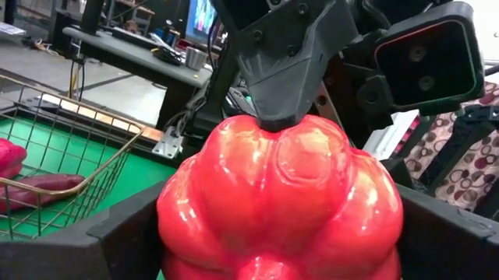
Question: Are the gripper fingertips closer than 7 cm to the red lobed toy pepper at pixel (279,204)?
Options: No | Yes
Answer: Yes

